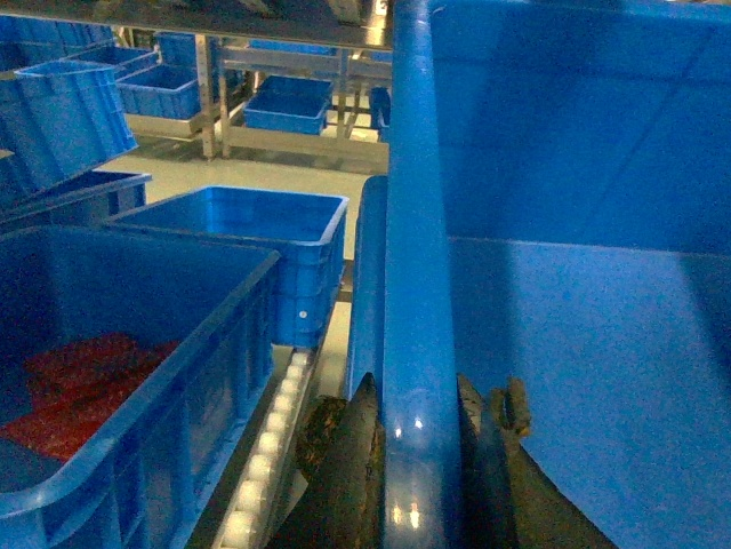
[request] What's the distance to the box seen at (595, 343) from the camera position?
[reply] 28.8 centimetres
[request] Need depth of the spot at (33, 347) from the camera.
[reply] 60.2 centimetres
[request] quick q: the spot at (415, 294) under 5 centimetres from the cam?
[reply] nope
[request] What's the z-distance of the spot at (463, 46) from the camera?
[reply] 21.6 centimetres
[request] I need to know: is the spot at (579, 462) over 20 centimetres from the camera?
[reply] yep
